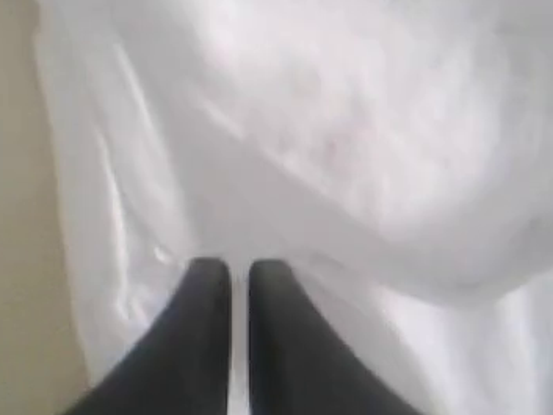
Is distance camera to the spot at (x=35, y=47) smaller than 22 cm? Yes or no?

yes

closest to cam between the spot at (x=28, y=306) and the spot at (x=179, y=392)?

the spot at (x=179, y=392)

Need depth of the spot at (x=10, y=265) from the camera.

about 16.3 cm

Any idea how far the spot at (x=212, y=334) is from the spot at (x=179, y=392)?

about 1.5 cm

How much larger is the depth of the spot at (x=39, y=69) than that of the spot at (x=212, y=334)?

about 6.8 cm

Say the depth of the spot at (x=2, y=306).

about 16.3 cm

